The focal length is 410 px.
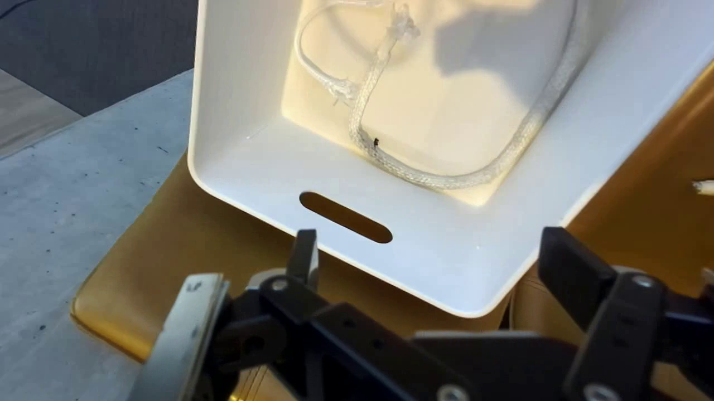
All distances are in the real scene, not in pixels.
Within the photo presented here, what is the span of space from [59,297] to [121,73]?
3.922 feet

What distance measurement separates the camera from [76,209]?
0.57m

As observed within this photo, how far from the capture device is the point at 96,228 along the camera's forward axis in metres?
0.56

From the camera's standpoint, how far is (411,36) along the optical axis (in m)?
0.40

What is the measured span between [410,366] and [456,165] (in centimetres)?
39.4

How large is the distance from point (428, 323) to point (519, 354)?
0.33m

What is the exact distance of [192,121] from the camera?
34.1cm

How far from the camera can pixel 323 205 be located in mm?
404

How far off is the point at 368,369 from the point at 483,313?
0.28 m

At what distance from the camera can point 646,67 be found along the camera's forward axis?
0.826 ft

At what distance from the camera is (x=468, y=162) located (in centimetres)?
44.5

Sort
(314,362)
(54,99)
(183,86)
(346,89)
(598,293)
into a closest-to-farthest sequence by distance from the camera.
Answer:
(314,362) → (598,293) → (346,89) → (183,86) → (54,99)

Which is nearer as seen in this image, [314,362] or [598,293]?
[314,362]

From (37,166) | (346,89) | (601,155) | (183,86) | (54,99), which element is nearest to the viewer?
(601,155)

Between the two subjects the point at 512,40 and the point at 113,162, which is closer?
the point at 512,40

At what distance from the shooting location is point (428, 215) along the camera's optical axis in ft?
1.43

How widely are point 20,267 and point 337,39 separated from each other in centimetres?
45.8

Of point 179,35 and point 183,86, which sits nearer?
point 183,86

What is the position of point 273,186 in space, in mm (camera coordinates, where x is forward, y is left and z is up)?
(395, 80, 13)

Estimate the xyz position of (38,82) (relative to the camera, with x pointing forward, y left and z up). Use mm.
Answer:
(1542, 1193, 446)

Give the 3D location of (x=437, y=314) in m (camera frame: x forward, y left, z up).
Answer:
(0.411, -0.082, -0.115)

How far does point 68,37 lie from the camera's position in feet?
4.60

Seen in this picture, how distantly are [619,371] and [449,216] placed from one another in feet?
1.23
